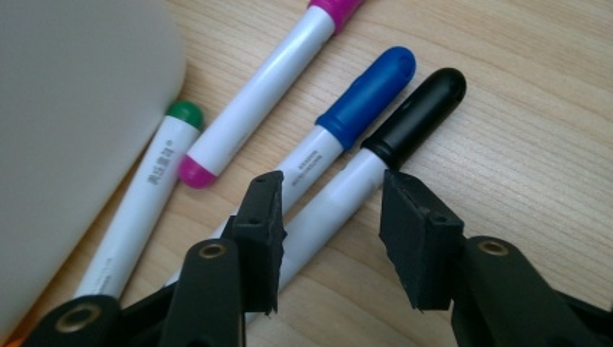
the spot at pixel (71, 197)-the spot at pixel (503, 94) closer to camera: spot at pixel (71, 197)
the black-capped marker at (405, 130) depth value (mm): 114
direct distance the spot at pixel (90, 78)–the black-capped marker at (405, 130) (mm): 103
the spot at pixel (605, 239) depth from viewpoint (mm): 112
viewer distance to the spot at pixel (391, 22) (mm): 142
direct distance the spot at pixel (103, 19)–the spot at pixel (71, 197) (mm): 60
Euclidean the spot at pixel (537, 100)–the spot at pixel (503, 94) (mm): 13
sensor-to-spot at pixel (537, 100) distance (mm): 126
